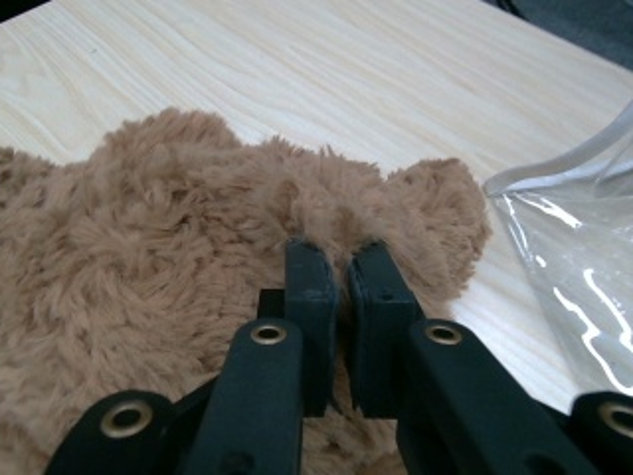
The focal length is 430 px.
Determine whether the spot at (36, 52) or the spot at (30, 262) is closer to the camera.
The spot at (30, 262).

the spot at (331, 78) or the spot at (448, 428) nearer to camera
The spot at (448, 428) is closer to the camera.

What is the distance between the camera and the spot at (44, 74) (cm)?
It's about 32.7 cm away.

